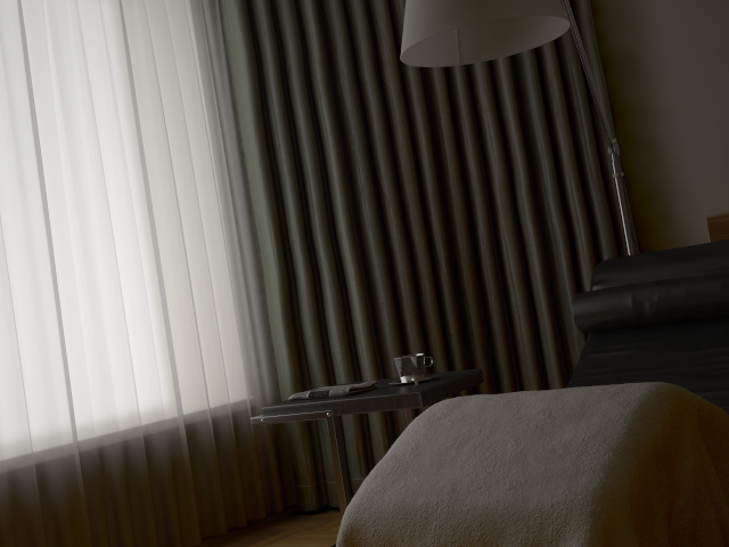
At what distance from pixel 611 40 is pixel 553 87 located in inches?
17.1

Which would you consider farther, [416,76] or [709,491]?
[416,76]

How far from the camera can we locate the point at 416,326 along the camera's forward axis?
3978 mm

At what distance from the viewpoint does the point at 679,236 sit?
14.0 feet

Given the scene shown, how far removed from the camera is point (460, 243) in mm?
4089

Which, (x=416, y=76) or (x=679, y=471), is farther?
(x=416, y=76)

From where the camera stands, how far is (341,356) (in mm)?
3912

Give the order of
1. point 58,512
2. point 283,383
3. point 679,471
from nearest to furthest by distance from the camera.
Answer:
1. point 679,471
2. point 58,512
3. point 283,383

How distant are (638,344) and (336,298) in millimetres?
1217

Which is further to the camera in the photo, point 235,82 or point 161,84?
point 235,82

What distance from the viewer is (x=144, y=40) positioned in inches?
144

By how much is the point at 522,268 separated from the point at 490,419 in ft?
6.25

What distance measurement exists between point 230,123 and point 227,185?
26 centimetres

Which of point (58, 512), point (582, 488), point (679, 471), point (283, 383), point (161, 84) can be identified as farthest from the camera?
point (283, 383)

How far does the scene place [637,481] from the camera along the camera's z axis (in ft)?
6.46

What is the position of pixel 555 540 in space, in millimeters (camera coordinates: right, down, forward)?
(348, 488, 1889)

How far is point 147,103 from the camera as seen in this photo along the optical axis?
363 centimetres

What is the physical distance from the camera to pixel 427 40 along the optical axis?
2.84 meters

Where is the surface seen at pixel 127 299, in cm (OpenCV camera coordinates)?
(-82, 9, 343)

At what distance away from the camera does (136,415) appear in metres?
3.34

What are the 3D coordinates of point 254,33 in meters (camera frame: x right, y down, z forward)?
(-0.44, -0.97, 4.01)

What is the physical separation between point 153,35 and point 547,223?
174cm

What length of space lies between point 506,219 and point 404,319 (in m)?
0.59
